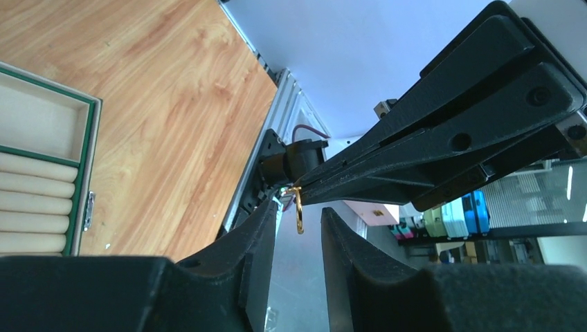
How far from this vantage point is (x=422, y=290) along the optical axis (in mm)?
34

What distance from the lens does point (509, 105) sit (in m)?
0.124

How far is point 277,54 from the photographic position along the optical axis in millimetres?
751

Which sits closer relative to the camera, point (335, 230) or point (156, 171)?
point (335, 230)

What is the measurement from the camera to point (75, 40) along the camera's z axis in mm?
349

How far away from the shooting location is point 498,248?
4.256 m

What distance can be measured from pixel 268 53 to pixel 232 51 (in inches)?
6.80

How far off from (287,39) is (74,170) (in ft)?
1.865

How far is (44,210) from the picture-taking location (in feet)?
0.825

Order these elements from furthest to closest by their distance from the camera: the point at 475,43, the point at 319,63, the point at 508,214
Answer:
the point at 508,214, the point at 319,63, the point at 475,43

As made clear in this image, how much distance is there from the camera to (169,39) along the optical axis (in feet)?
1.530

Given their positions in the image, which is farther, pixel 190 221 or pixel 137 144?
pixel 190 221

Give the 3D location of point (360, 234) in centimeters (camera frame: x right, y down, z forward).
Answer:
(20.4, 21.6, 98.1)

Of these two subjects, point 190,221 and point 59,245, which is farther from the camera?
point 190,221

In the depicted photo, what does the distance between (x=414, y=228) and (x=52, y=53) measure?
4198mm

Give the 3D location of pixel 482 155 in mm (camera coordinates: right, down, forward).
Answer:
(91, -7, 148)

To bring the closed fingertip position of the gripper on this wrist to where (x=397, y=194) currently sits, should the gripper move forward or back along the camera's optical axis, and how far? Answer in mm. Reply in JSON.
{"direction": "forward", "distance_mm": 35}

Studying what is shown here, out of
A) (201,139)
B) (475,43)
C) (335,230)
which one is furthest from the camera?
(201,139)

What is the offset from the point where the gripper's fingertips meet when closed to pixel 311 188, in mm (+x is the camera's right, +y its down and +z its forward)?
(7, -9, 1)

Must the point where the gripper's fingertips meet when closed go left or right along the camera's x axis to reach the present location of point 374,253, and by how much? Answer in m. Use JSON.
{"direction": "right", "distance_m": 0.022}

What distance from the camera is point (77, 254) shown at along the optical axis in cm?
26.1

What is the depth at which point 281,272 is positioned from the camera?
596 millimetres

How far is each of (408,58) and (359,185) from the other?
636 mm

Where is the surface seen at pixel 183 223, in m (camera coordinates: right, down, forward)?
(-0.166, 0.078, 0.428)

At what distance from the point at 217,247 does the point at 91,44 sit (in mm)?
403

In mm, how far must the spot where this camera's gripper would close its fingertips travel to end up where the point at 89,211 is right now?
235

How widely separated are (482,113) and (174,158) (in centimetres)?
40.2
